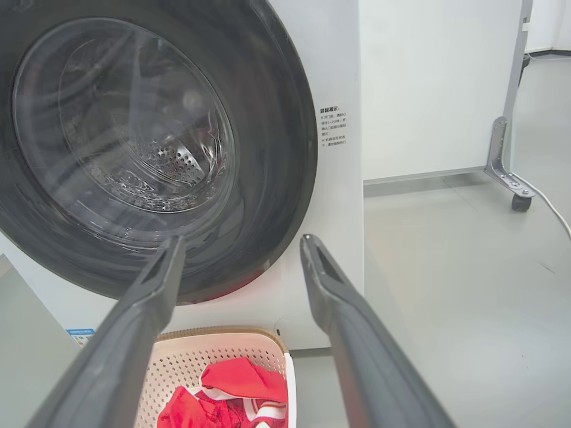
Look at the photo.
How far off is pixel (75, 333) from whoever took this picture? Tell me briefly. -> It's about 0.529 m away.
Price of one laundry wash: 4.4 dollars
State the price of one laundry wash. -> One laundry wash costs 4.4 dollars.
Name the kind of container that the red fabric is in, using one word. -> Basket
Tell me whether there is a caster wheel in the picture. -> Yes, there is.
In this picture, how far from the camera is pixel (209, 236)? Tell me briefly. -> Roughly 0.416 m from the viewpoint.
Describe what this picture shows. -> A two-fingered gripper is held in front of a white front-loading washing machine with a dark round door, with a basket of red and white fabric below it and a white panel on a wheeled stand to the right.
Of the basket at pixel (204, 357) and pixel (439, 198), which sits deeper in the scene? Tell me briefly. -> That's pixel (439, 198).
For the log: distance between the basket at pixel (204, 357) and pixel (65, 94)? Tell me briefly. -> Around 0.450 m, point to point.
